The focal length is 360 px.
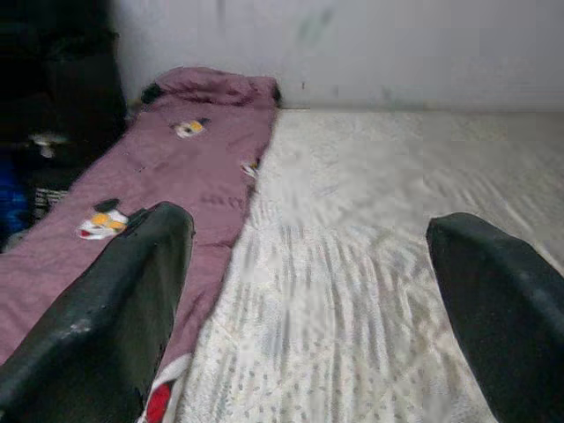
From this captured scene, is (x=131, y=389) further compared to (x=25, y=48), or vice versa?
(x=25, y=48)

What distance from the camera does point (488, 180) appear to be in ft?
2.926

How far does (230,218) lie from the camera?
0.742 metres

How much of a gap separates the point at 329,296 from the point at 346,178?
0.394 metres

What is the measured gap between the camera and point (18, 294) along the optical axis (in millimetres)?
567

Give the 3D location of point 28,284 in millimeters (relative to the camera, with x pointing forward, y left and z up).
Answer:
(589, 411, -127)

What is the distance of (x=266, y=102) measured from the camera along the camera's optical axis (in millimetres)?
1211

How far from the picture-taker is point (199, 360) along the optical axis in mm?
493

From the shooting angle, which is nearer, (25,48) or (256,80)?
(25,48)

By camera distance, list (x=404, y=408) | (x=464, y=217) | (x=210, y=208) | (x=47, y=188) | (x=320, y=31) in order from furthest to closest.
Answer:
1. (x=320, y=31)
2. (x=47, y=188)
3. (x=210, y=208)
4. (x=404, y=408)
5. (x=464, y=217)

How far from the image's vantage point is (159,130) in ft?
3.573

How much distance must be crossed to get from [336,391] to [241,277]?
245 millimetres

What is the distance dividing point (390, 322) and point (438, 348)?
0.071 metres

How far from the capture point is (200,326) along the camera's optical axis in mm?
531

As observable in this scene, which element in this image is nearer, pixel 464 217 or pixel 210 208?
pixel 464 217

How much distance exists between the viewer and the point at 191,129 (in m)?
1.092

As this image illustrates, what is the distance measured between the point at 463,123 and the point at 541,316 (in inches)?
52.01

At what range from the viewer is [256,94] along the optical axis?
1.213m

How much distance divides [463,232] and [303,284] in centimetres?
53.7

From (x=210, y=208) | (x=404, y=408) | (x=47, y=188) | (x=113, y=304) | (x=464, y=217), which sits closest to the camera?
(x=113, y=304)

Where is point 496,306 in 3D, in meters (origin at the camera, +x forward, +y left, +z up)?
(0.072, -0.043, -0.020)

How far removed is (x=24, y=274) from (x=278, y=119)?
0.874m

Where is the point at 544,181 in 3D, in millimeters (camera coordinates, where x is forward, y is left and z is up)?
(885, -649, 60)
